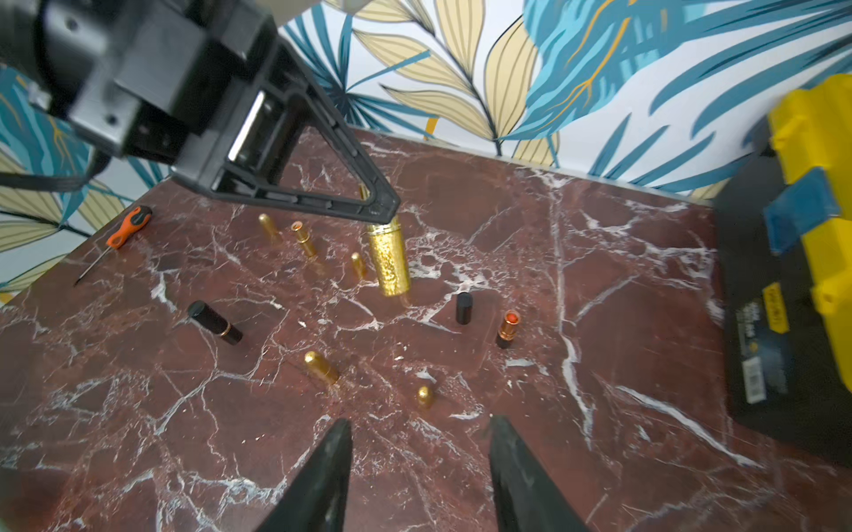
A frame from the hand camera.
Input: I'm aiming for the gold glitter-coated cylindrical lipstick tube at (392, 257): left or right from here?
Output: left
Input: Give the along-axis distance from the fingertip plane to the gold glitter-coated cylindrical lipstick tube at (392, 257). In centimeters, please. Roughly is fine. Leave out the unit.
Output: 9
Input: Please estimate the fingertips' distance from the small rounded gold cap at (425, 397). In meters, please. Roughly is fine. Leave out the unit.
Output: 0.24
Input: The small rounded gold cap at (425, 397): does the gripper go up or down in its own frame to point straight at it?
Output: down
